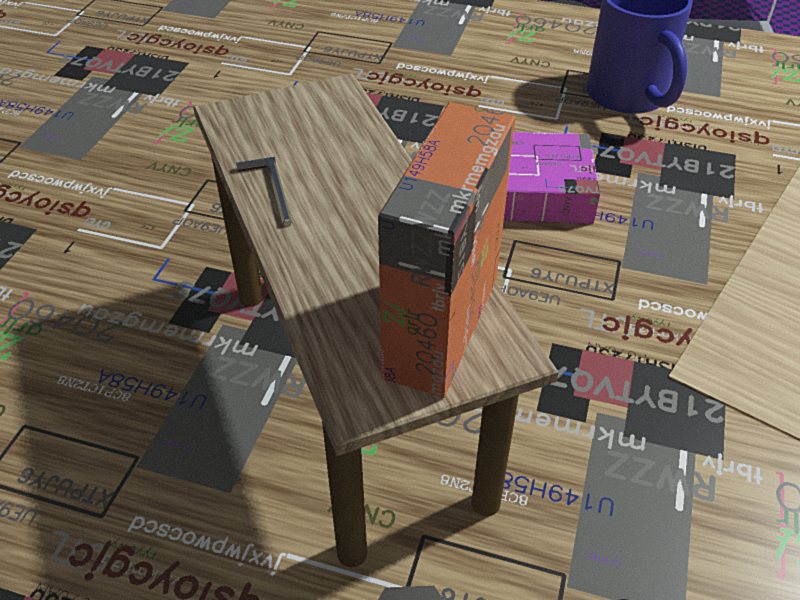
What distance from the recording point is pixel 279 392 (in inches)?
18.86

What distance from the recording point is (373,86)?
2.307ft

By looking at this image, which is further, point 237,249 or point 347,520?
point 237,249

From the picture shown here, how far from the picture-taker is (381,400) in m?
0.314

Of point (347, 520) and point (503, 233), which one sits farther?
point (503, 233)

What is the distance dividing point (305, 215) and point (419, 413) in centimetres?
12.4

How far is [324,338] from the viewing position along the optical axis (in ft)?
1.099

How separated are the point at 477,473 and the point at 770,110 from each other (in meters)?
0.448

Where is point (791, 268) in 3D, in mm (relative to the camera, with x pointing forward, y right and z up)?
(548, 256, 21)

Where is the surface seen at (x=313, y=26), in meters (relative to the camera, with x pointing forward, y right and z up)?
(0.774, -0.080, 0.253)

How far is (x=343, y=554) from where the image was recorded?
39.8cm

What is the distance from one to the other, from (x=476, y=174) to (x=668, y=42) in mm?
410

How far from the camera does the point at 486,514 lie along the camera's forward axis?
0.423 metres

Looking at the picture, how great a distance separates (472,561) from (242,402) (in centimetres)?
15.7

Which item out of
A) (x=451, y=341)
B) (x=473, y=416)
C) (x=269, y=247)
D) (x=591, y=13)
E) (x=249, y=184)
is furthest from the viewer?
(x=591, y=13)

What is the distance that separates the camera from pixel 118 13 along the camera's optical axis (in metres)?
0.791

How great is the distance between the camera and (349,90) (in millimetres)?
461

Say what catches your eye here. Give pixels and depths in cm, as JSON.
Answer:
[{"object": "hex key", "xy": [275, 183], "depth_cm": 39.8}, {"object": "mug", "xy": [639, 55], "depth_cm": 63.9}]
